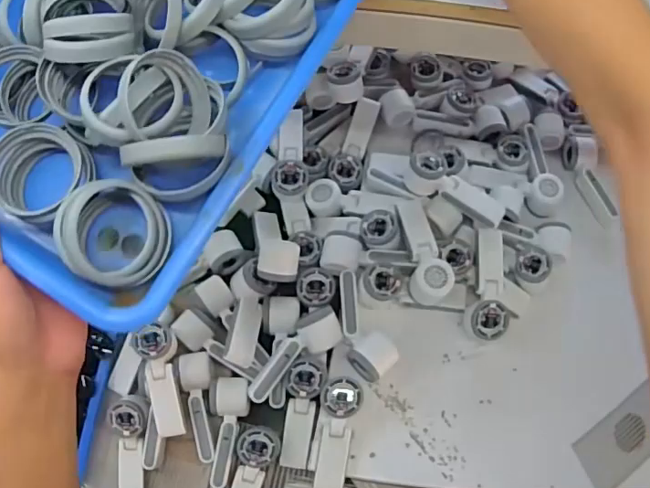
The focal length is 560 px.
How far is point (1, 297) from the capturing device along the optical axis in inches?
10.70

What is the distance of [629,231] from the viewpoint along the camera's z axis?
0.876 feet

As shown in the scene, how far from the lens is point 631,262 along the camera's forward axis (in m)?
0.27

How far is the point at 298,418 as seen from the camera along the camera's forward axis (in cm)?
78.5

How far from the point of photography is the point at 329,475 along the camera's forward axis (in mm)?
735

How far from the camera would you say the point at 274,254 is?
2.775 feet

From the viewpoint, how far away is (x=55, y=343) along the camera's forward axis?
302 millimetres
